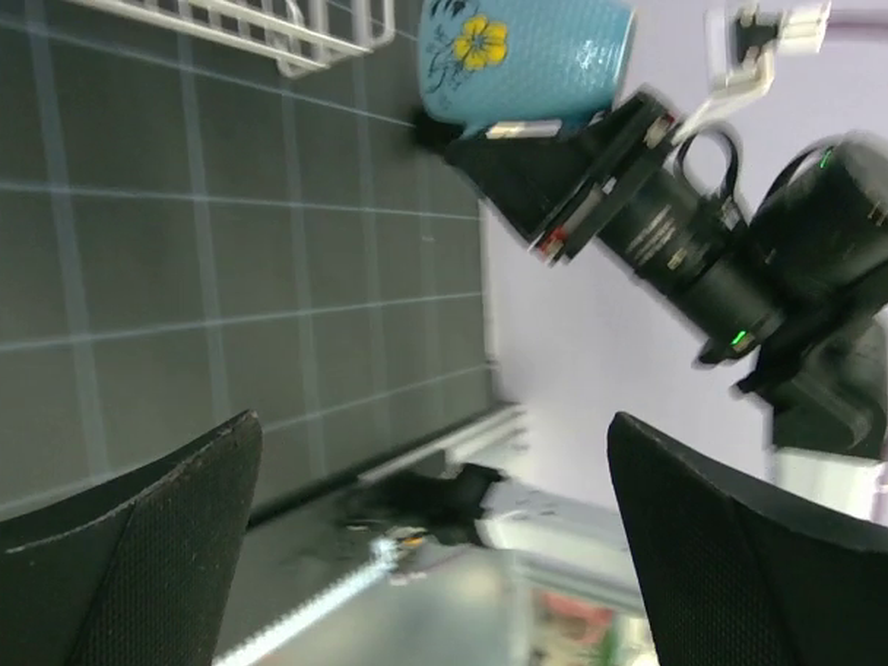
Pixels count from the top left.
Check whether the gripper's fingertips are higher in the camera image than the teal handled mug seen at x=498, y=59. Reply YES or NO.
NO.
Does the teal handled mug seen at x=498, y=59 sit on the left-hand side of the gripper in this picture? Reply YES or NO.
NO
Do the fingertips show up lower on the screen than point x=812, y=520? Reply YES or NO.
NO.
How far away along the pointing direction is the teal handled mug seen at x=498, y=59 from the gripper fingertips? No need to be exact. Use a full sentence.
Along the gripper's pointing direction, the teal handled mug seen at x=498, y=59 lies ahead of the fingertips by 0.22 m.
